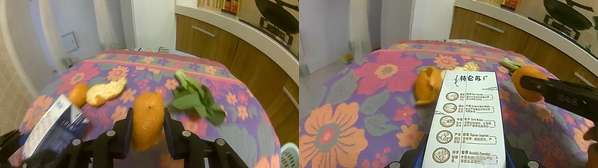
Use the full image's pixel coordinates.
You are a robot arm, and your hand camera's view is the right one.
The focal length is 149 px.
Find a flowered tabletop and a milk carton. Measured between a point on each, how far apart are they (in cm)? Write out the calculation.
Flowered tabletop: pixel (344, 133), depth ≈ 12.9 cm
Milk carton: pixel (465, 133), depth ≈ 10.4 cm
Gap in the image plane ≈ 14.3 cm
Depth gap = 12.9 - 10.4 = 2.5 cm
Total distance = √(gap in the image plane² + depth gap²) = √(14.3² + 2.5²) = 14.5 cm
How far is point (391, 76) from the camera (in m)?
0.222
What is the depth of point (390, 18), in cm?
60.0
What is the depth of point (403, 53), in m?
0.283
